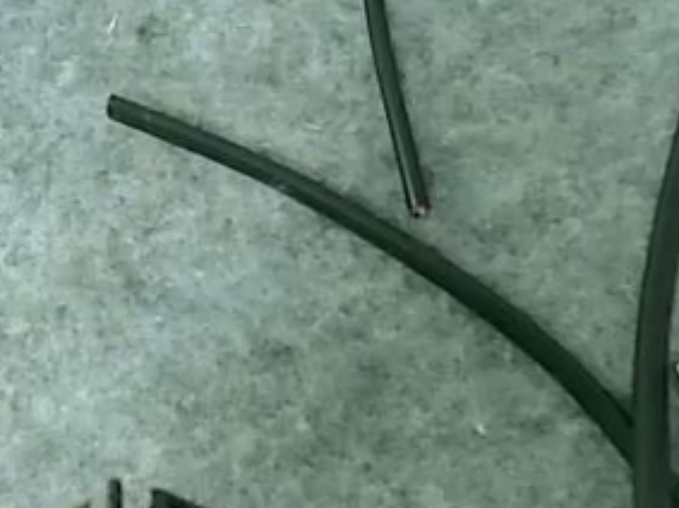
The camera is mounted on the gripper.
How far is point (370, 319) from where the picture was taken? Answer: About 16.1 centimetres.
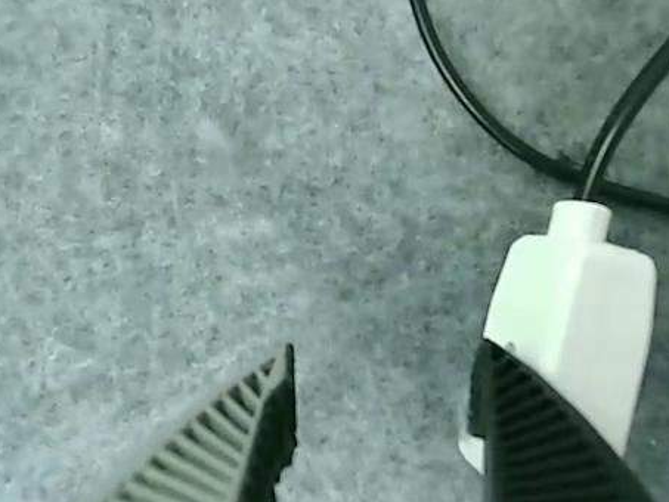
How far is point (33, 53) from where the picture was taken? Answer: About 14.4 centimetres.
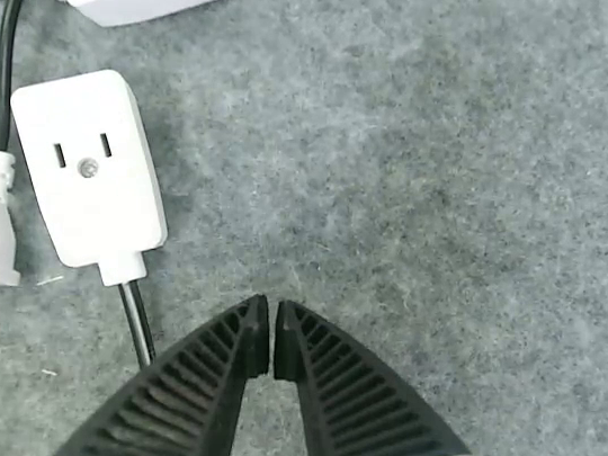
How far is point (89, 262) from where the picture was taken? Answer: About 14.3 centimetres.
